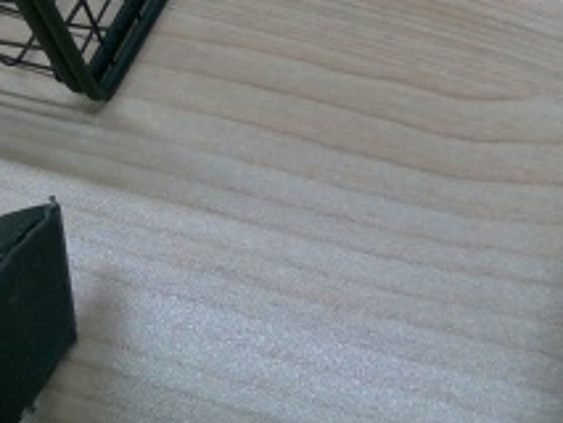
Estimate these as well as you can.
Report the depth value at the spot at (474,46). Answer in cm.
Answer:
about 12 cm
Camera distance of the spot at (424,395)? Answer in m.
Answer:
about 0.09 m
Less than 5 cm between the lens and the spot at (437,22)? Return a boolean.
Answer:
false
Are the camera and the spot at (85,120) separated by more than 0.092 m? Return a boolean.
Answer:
true
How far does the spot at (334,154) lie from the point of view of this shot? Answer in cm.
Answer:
about 11 cm
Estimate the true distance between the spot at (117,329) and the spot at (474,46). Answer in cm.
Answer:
about 9 cm
